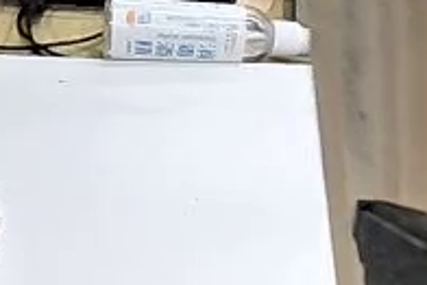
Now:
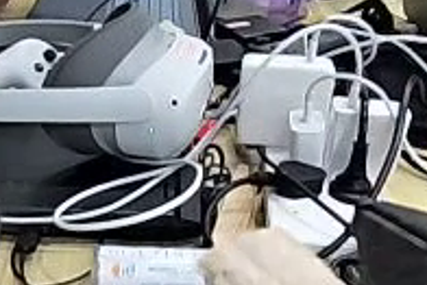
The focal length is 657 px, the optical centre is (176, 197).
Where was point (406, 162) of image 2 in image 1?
out of view
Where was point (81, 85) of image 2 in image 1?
out of view
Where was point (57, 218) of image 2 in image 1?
out of view
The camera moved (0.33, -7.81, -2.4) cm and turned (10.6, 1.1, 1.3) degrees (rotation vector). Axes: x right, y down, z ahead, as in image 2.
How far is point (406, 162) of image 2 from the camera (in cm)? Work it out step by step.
In image 1: out of view, so can't triangulate
Depth by eye ≈ 62.3 cm
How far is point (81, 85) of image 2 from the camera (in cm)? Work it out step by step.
In image 1: out of view, so can't triangulate
Depth by eye ≈ 49.0 cm
